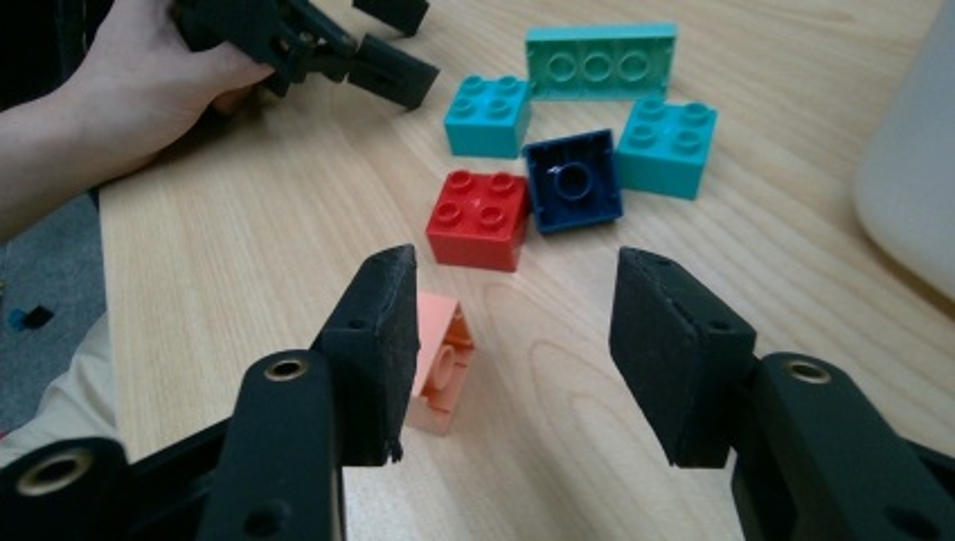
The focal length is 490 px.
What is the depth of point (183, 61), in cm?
22.8
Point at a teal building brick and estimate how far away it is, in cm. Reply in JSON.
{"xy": [591, 61], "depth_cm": 22.2}
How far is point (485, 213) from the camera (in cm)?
17.3
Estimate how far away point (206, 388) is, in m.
0.176
